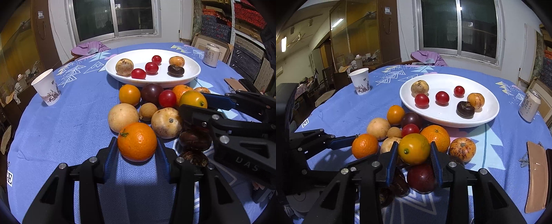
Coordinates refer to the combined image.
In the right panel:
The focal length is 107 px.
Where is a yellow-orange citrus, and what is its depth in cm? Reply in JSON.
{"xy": [414, 149], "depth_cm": 10.3}
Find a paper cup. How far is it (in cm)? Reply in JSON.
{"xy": [360, 81], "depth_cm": 30.9}
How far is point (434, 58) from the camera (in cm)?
96.5
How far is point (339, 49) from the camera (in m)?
1.175
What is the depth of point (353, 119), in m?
0.237
